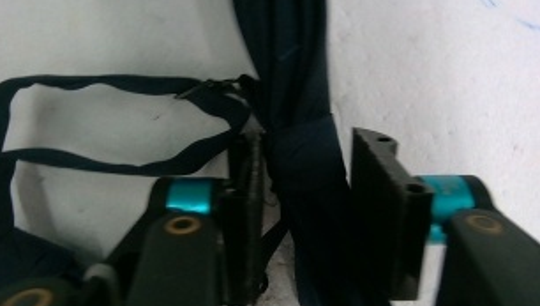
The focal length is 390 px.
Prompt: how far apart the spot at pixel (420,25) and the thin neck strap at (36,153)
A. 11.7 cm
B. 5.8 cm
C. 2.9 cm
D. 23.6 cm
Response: A.

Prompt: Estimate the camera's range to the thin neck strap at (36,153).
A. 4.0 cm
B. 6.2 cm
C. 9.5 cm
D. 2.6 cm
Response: C.

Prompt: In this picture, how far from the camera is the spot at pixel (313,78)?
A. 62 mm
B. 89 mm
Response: B.

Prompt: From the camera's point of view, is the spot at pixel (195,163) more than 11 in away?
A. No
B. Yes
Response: A.

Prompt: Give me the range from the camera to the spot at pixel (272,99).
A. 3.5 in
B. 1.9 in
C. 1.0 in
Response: A.

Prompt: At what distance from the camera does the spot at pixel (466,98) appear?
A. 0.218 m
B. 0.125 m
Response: B.

